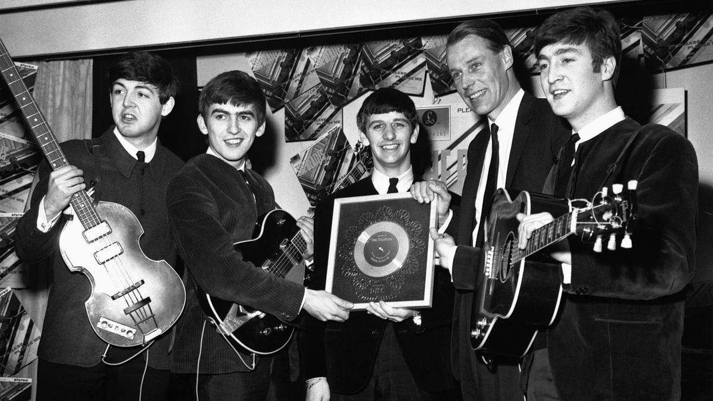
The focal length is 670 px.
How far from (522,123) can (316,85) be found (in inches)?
86.3

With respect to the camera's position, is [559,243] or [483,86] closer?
[559,243]

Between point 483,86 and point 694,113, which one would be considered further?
point 694,113

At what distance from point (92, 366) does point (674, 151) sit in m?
2.64

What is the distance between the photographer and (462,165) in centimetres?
454

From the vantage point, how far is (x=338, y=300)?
10.1 feet

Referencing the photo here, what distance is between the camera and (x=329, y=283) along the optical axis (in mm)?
3209

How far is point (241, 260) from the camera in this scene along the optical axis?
3.04m

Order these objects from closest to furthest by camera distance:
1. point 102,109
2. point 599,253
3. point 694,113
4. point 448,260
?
point 599,253 → point 448,260 → point 694,113 → point 102,109

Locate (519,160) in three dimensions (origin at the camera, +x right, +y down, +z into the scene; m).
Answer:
(0.71, -0.17, 2.91)

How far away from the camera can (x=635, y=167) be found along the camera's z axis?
2.13m

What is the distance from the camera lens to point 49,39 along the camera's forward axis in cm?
502

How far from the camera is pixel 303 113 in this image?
16.0 feet

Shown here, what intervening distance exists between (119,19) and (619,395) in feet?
14.0

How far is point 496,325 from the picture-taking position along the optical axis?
2465 mm

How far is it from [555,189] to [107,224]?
2072mm

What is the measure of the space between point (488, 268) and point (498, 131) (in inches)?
30.4

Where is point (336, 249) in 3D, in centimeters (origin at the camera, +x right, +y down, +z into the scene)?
(-10, 24, 326)

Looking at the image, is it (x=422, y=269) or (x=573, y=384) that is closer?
(x=573, y=384)

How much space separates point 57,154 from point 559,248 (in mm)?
2385

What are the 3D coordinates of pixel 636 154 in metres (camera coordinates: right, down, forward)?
(0.90, -0.15, 2.15)

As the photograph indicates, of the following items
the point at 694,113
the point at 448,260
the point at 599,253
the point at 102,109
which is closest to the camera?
the point at 599,253

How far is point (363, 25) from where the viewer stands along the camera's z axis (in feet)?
14.4
